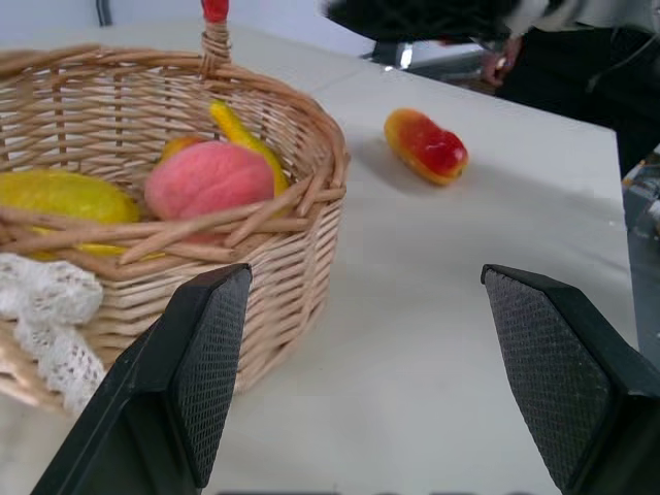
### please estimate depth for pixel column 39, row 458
0.160 metres from the camera.

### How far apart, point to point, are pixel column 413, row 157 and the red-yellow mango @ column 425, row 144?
Estimated: 0.017 metres.

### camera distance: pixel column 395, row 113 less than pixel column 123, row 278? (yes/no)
no

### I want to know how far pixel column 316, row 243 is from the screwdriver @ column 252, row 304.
I don't see any screwdriver in this image.

